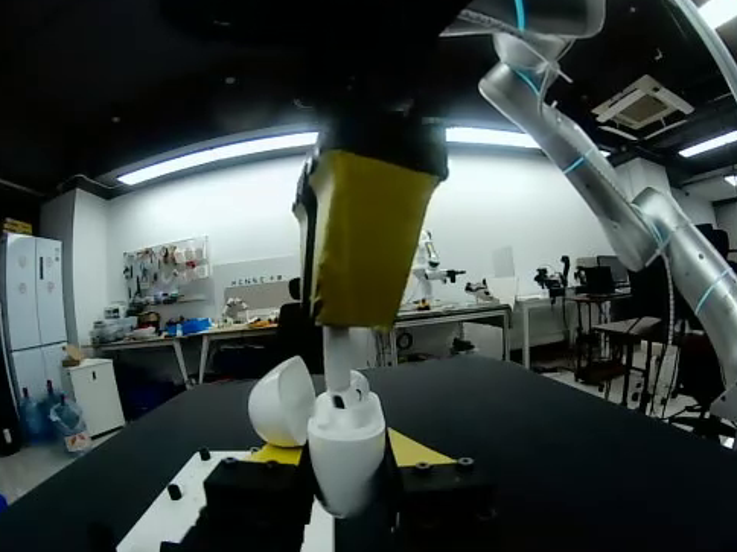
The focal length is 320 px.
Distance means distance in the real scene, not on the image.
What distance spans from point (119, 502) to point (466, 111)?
3495mm

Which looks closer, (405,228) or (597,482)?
(405,228)

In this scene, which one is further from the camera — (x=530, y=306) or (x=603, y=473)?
(x=530, y=306)

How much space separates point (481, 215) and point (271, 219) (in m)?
2.177

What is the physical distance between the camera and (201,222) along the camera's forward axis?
3.058m

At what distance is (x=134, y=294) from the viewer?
2888mm

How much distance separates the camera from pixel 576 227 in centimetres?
331.7

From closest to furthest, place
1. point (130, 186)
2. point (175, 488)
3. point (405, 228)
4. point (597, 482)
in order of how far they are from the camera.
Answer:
1. point (405, 228)
2. point (597, 482)
3. point (175, 488)
4. point (130, 186)

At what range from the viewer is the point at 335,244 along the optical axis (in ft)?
0.217

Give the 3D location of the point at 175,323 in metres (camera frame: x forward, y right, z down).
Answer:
(2.842, -1.968, 0.441)

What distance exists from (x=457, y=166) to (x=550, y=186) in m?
1.230

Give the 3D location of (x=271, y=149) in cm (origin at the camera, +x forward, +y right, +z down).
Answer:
(308.9, -98.9, -134.9)

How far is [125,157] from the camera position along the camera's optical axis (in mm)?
2531

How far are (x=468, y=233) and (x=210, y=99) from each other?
9.877 feet

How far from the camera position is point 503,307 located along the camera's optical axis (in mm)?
2339

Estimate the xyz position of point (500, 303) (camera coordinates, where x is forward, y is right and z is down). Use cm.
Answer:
(256.8, 112.1, 21.2)

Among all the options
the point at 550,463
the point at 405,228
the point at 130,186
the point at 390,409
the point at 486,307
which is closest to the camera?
the point at 405,228

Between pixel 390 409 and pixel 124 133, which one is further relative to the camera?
pixel 124 133

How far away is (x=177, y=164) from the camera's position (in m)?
2.718

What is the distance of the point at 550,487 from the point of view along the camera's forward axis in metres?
0.186

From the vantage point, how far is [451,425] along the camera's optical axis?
349 millimetres

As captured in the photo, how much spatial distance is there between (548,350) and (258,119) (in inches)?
154.95

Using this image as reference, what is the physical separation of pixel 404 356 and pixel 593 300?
1730 mm
